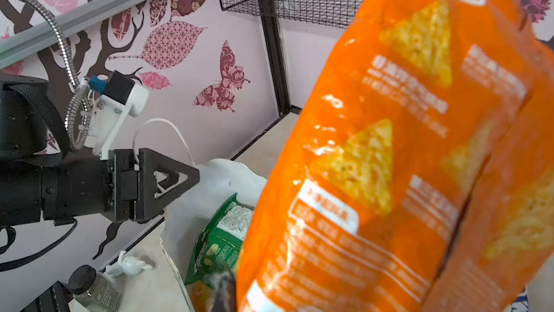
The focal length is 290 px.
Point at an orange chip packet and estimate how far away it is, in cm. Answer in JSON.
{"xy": [434, 69], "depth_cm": 7.6}
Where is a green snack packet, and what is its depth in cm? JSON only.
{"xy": [216, 250], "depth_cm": 35.8}
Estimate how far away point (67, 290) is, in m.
0.616
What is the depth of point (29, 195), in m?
0.250
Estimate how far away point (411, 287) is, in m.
0.075
